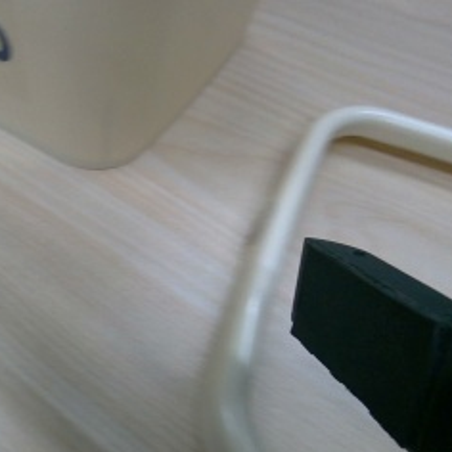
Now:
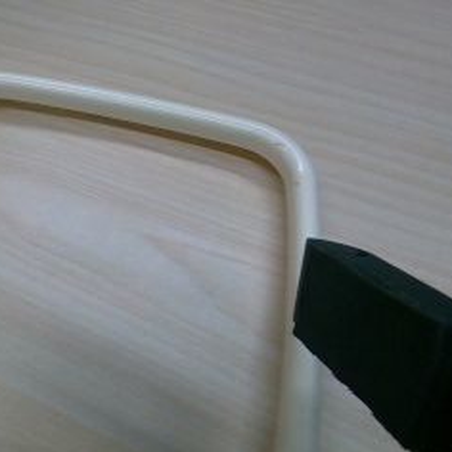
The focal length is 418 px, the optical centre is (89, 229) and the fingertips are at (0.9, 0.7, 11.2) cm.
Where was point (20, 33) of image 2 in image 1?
[346, 63]
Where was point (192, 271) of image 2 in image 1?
out of view
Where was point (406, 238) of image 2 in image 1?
out of view
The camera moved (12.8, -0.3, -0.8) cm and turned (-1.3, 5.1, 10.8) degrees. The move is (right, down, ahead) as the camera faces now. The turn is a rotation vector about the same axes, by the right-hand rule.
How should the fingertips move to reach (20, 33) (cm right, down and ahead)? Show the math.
In image 1: (346, 63)
Lens distortion: small
With the camera's turn undone = (346, 63) rotated by (1.3, -5.1, -10.8) degrees = (265, 19)
Shift in x = 265 - 20 = 245 px
Pixels from centre = 265 - 89 = 176 px
Depth = (focal length × move right - pixels from centre × move ahead) / shift = (418 × 12.8 - 176 × (-0.8)) / 245 = (5350.4 - (-140.8)) / 245 = 5491.2 / 245 = 22.4 cm
Right of the camera = (x - centre x) × depth / focal length = (20 - 89) × 22.4 / 418 = -3.7 cm
Down from the camera = (y - centre y) × depth / focal length = (33 - 229) × 22.4 / 418 = -10.5 cm
Offset = (right, down, depth) - fingertips = (-3.7, -10.5, 22.4) - (0.9, 0.7, 11.2) = (-4.6, -11.2, 11.2) cm
Between the fingers? no
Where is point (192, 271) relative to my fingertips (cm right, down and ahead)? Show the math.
In image 1: out of view, so can't triangulate
Depth ≈ 15.2 cm
Right of the camera = (x - centre x) × depth / focal length = (192 - 89) × 15.2 / 418 = 3.7 cm
Down from the camera = (y - centre y) × depth / focal length = (271 - 229) × 15.2 / 418 = 1.5 cm
Offset = (right, down, depth) - fingertips = (3.7, 1.5, 15.2) - (0.9, 0.7, 11.2) = (2.8, 0.8, 4.0) cm
Between the fingers? no
